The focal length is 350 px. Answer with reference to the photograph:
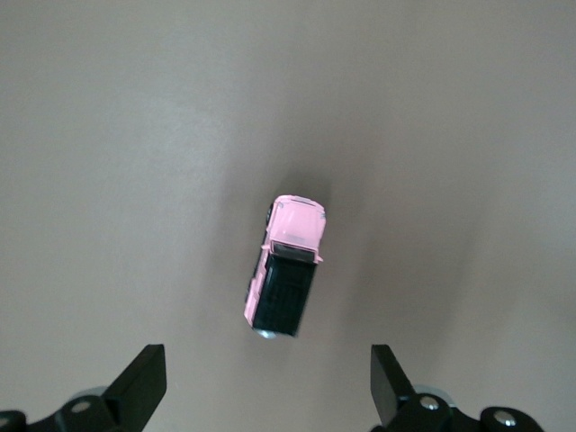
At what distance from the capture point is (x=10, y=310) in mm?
312

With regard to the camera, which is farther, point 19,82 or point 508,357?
point 508,357

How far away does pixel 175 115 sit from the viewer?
12.17 inches

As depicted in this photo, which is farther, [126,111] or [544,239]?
[544,239]

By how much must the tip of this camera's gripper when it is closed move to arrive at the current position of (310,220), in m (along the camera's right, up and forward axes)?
(0.028, 0.061, 0.156)

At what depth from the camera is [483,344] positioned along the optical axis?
40.0 cm

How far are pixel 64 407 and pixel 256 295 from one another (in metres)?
0.207

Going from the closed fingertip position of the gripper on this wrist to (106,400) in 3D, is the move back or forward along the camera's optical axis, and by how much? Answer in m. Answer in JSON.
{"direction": "back", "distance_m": 0.051}

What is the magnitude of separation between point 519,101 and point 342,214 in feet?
0.726

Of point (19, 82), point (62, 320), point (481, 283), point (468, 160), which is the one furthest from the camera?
point (481, 283)

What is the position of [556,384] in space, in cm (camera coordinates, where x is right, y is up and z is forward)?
(32.7, -20.3, 42.6)

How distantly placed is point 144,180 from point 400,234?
256 mm

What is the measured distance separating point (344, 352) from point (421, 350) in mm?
90

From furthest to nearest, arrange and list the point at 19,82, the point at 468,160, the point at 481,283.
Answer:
the point at 481,283, the point at 468,160, the point at 19,82

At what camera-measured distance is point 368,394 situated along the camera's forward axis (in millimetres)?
387

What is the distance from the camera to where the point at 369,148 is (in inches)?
13.49

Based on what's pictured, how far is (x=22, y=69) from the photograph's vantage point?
28.5 cm

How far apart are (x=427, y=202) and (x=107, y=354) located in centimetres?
35.2

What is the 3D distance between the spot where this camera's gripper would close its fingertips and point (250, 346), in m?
0.205

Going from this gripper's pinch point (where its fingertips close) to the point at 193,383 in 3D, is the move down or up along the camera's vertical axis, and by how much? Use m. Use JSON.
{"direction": "down", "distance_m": 0.104}

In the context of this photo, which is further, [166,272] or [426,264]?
[426,264]

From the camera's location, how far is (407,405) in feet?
0.347

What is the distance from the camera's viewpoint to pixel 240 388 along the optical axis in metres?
0.361

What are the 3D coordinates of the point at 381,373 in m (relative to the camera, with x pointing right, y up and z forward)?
(0.034, -0.058, 0.130)

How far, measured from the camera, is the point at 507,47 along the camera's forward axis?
34.8 cm

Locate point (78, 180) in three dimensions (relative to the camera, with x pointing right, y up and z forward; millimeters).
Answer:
(-187, 35, 305)

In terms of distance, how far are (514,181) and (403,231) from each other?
0.136 m
